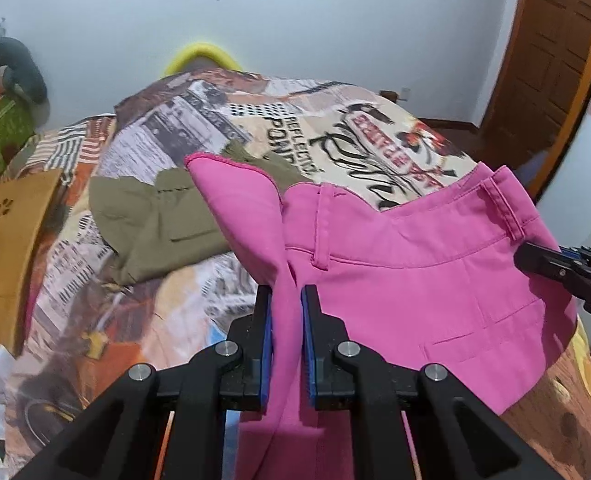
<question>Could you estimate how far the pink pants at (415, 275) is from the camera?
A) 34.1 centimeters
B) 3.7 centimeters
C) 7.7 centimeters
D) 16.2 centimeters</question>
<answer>D</answer>
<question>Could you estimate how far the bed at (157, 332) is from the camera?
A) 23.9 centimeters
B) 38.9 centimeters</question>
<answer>A</answer>
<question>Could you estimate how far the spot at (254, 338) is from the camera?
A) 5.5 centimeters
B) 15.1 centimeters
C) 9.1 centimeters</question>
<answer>C</answer>
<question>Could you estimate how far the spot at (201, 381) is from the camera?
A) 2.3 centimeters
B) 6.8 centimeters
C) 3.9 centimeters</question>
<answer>B</answer>
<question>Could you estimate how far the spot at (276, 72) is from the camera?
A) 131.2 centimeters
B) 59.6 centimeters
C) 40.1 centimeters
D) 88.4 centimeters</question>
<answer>A</answer>
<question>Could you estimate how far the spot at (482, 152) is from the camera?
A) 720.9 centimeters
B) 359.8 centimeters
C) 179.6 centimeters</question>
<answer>C</answer>
